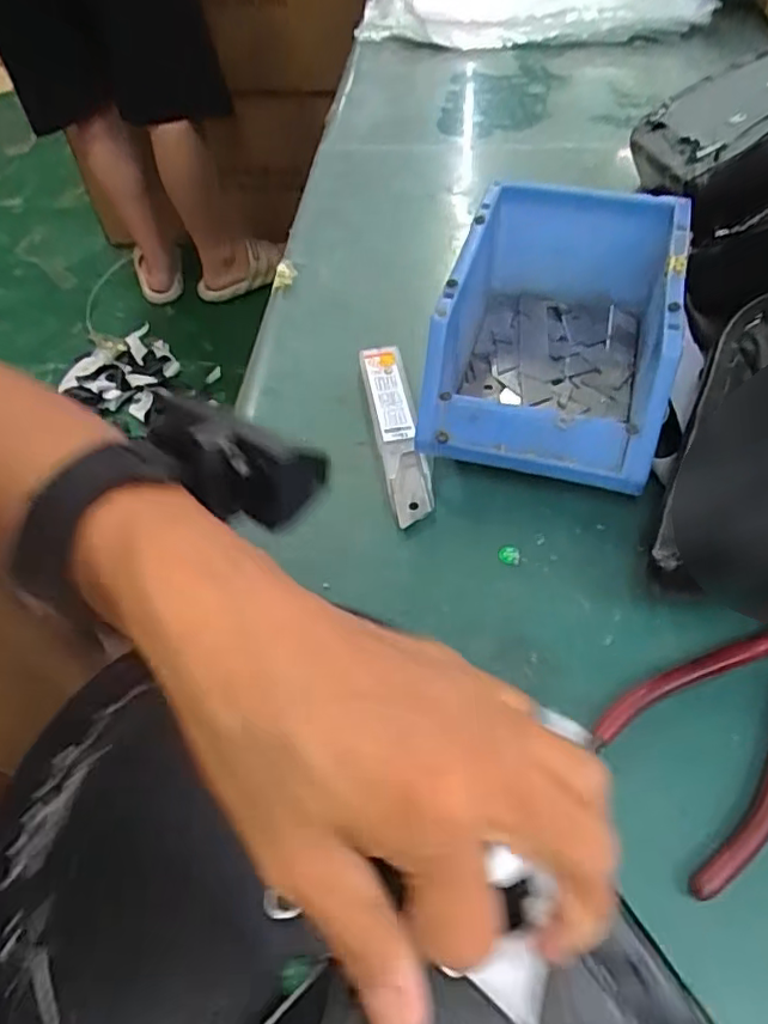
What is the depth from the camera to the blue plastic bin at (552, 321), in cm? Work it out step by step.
Edges: (585, 190), (528, 475)
Actual size across the view ≈ 16.2 cm
Size in the image = √((585 − 528)² + (475 − 190)²) = 291 px
Focal length ≈ 680 px
Distance from the camera = focal length × actual size ÷ size in the image = 680 × 16.2 ÷ 291 = 37.9 cm
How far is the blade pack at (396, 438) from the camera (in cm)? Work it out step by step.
Edges: (376, 347), (419, 522)
Actual size across the view ≈ 10.2 cm
Size in the image = √((419 − 376)² + (522 − 347)²) = 180 px
Distance from the camera = focal length × actual size ÷ size in the image = 680 × 10.2 ÷ 180 = 38.5 cm
